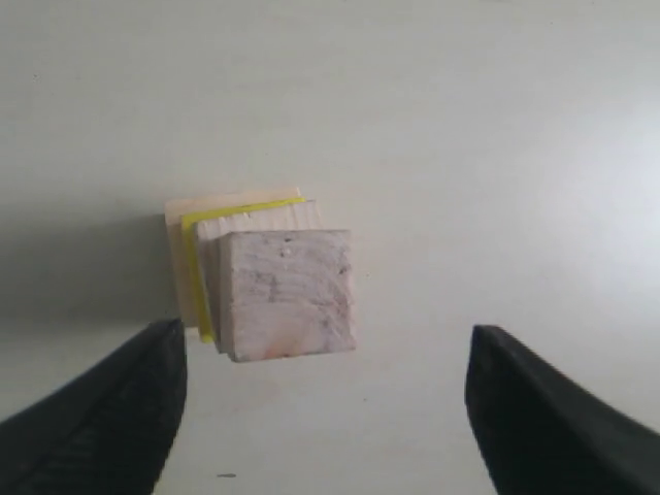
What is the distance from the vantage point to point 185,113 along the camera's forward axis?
0.366 m

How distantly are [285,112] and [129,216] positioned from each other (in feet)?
0.446

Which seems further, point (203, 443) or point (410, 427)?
point (410, 427)

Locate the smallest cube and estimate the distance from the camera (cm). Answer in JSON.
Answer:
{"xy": [290, 294], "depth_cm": 15.3}

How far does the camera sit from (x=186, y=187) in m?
0.364

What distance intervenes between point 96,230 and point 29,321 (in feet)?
0.231

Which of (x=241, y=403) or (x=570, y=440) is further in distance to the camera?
(x=241, y=403)

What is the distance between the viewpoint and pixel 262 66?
384mm

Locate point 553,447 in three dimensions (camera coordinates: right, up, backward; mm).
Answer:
(36, -35, -81)

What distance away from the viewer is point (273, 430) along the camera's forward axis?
37.6 centimetres

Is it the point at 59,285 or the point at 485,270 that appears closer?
the point at 59,285

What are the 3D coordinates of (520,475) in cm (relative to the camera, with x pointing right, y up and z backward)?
(3.5, -4.6, -9.3)

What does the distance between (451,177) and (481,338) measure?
0.331 meters

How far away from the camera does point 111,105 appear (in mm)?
352

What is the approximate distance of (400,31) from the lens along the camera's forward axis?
0.419 meters

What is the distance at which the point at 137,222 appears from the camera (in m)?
0.354

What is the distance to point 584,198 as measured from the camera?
46.7 centimetres

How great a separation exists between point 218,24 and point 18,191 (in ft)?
0.587
